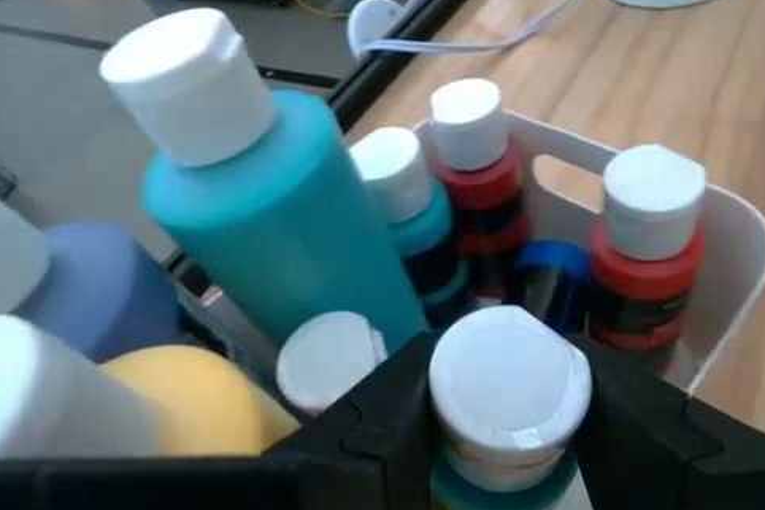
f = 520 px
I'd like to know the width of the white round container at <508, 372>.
2.5cm

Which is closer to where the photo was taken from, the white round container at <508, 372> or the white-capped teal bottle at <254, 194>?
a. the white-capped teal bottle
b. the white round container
b. the white round container

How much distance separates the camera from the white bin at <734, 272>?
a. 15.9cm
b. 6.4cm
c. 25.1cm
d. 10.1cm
a. 15.9cm

